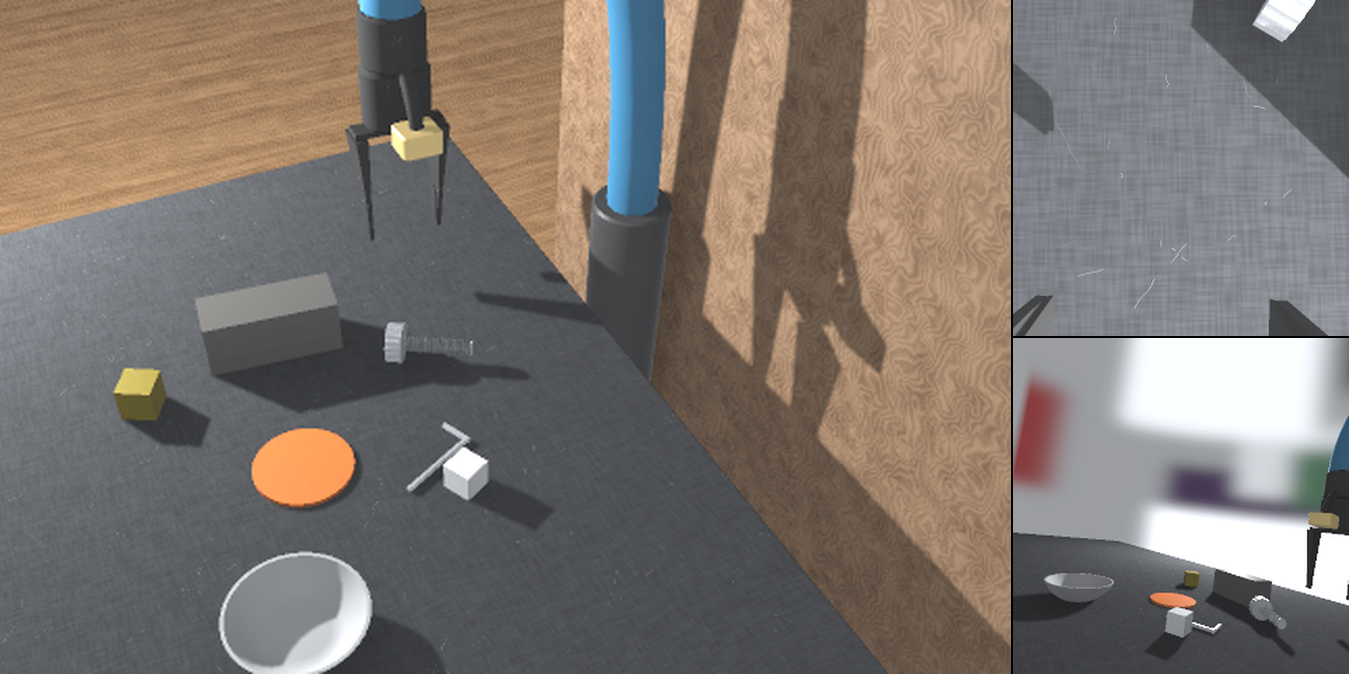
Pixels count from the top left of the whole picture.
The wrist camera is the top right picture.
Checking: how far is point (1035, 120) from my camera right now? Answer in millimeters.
170 millimeters.
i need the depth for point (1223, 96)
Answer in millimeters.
177 millimeters.
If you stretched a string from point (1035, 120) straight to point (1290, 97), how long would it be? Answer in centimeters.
12.2 centimeters.
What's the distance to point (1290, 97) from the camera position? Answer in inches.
7.1 inches.
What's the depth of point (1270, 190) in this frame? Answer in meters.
0.179 meters.
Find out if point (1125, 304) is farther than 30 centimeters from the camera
Nope.
